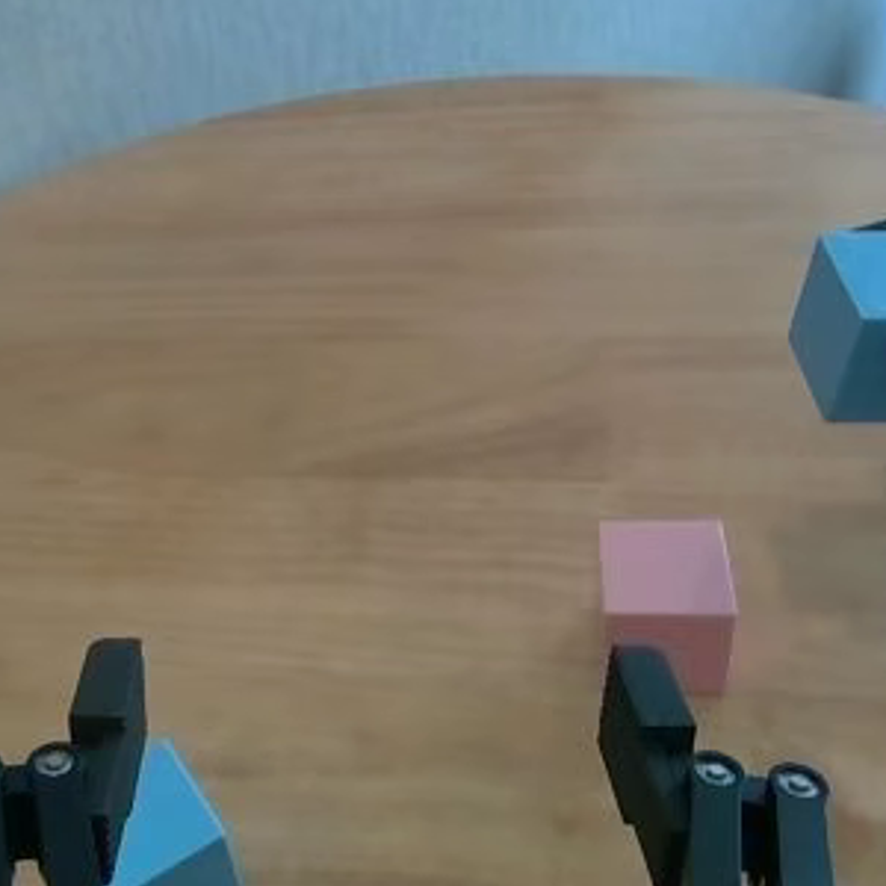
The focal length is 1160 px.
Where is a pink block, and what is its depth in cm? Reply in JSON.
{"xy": [665, 565], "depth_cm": 27.9}
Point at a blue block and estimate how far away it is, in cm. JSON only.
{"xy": [884, 284], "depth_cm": 24.0}
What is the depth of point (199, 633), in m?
0.322
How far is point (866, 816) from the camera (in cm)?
25.2
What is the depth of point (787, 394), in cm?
36.9
